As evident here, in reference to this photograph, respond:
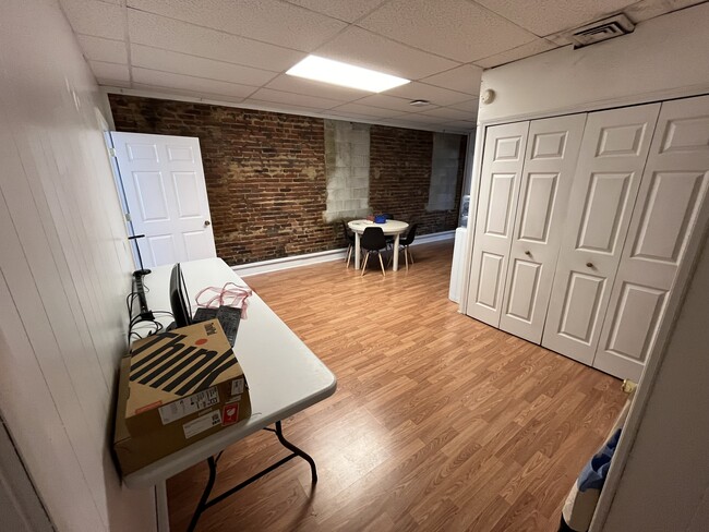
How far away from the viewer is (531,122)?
2469 millimetres

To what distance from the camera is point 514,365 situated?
2479 mm

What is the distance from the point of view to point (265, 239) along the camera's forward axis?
477 centimetres

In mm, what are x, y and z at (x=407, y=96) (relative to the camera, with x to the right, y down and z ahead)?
(662, -2124, 3592)

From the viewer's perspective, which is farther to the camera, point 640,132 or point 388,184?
point 388,184

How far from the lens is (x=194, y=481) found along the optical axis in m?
1.56

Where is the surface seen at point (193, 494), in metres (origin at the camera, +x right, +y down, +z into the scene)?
(-0.84, 1.19, 1.49)

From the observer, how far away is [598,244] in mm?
2268

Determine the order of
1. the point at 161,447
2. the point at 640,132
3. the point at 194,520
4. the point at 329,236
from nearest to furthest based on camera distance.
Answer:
the point at 161,447 → the point at 194,520 → the point at 640,132 → the point at 329,236

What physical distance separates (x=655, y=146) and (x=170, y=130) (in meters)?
4.83

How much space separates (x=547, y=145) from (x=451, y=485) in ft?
8.53

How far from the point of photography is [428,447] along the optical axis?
1732 mm

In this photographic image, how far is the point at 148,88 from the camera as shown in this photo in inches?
131

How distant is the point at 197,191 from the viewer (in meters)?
3.74

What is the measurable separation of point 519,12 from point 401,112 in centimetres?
301

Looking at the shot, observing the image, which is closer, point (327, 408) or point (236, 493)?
point (236, 493)

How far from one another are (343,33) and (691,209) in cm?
257

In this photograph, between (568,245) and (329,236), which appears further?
(329,236)

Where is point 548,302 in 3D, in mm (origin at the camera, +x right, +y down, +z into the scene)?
(1778, 336, 2635)

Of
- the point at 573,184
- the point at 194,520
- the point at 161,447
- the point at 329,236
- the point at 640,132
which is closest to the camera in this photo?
the point at 161,447

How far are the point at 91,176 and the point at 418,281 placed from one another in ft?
12.6

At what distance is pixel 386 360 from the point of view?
2.55m

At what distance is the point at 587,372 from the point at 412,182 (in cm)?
485
